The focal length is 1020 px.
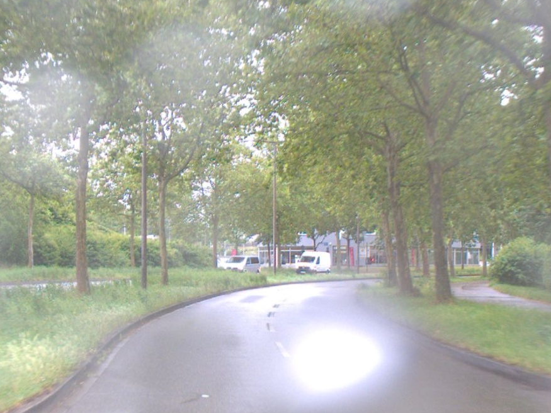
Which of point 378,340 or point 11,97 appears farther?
point 11,97

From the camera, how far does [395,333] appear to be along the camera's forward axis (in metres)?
22.3

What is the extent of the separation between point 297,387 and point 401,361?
4.51m

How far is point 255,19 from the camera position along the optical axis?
1742 centimetres

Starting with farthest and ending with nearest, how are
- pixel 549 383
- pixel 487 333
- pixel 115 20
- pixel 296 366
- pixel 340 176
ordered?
1. pixel 340 176
2. pixel 115 20
3. pixel 487 333
4. pixel 296 366
5. pixel 549 383

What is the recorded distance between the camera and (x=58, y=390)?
10.7 meters

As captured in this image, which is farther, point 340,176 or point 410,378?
point 340,176

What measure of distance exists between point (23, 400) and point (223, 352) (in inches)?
282

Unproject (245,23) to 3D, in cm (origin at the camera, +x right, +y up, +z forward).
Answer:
(-59, 337, 1986)

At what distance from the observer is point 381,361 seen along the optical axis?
1645 centimetres

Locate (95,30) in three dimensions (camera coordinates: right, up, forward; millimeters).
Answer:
(-3509, 3253, 19837)

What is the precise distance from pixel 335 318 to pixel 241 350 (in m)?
10.8

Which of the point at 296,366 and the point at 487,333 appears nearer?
the point at 296,366

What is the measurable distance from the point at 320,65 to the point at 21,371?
59.3 feet

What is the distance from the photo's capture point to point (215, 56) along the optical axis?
30076 mm

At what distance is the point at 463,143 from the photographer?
33.5 meters

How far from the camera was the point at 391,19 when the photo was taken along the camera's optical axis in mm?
17934

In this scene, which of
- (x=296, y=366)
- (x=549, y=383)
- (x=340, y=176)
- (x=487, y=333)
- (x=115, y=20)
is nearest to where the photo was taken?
(x=549, y=383)

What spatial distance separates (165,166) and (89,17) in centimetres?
2695

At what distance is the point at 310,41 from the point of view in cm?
2719

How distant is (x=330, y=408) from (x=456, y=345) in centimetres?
788

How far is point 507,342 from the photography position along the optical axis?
56.4ft

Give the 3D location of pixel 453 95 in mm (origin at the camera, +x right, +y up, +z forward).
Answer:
(6073, 3600, 35221)
